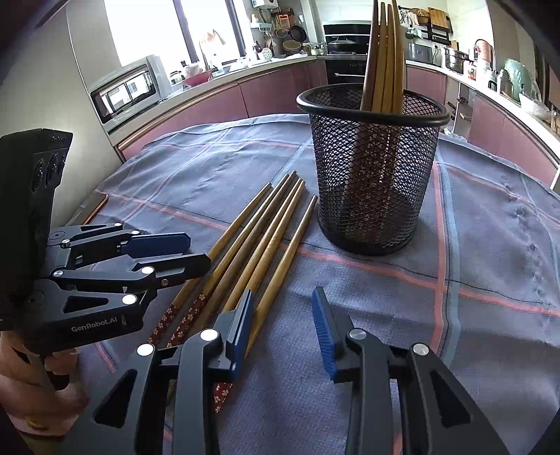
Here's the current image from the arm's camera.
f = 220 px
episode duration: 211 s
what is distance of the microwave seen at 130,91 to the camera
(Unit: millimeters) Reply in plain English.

553 mm or so.

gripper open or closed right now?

open

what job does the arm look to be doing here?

putting chopsticks in a mesh cup

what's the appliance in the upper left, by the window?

a microwave

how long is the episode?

The episode is 211 s long.

